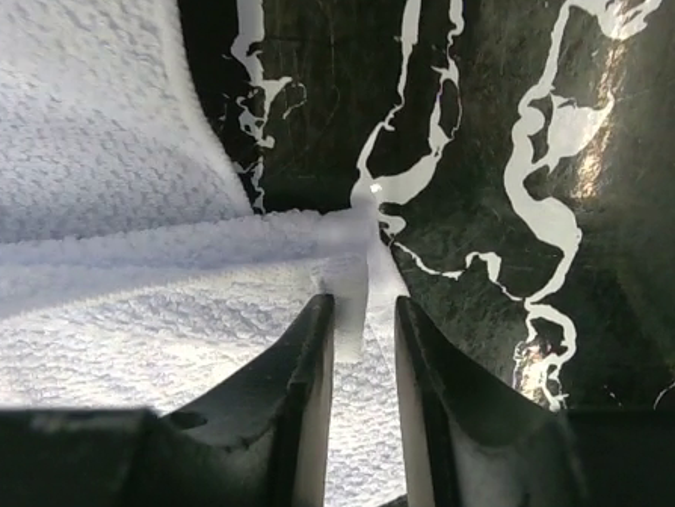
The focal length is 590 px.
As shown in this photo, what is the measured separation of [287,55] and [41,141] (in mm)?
63

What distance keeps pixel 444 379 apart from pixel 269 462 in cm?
3.2

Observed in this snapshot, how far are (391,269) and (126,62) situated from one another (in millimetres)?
85

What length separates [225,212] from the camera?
6.13 inches

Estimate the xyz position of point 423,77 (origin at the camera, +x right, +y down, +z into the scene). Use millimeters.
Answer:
(20, -41, 136)

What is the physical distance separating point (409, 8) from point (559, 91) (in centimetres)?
4.1

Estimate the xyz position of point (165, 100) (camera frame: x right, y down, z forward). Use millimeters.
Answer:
(-40, -36, 138)

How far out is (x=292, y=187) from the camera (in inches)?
6.03

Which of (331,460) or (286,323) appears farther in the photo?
(331,460)

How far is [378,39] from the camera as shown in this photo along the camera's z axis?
13.1 cm

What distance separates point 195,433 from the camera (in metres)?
0.071

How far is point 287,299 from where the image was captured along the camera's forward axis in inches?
6.52

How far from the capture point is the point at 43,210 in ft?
0.509

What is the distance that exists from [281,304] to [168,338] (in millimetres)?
36

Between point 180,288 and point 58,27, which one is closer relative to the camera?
point 58,27

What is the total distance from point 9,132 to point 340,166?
0.259ft

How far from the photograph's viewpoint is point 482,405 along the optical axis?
8.1 cm

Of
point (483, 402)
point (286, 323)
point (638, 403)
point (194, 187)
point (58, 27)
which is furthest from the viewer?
point (638, 403)

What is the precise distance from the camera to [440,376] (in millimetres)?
94

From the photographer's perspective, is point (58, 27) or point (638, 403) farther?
point (638, 403)

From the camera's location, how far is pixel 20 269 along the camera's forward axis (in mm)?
160

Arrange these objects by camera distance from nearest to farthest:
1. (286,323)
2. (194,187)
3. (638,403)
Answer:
1. (194,187)
2. (286,323)
3. (638,403)

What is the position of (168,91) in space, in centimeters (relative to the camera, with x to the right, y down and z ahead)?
(-3.9, -3.7, 13.7)
